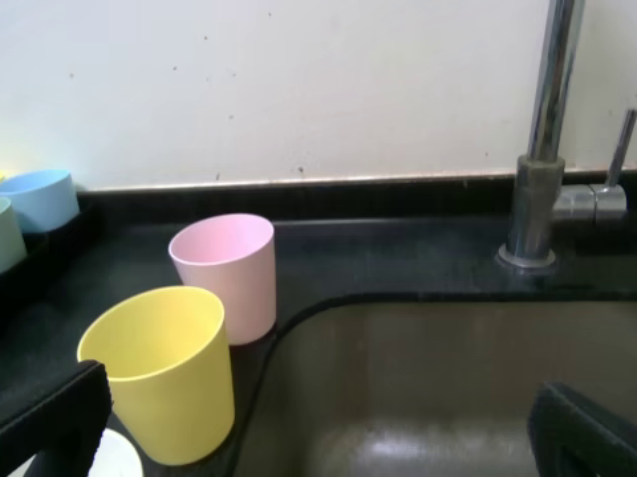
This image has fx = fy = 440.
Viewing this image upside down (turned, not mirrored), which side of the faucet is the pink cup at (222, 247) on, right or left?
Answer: right
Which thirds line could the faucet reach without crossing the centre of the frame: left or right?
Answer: right
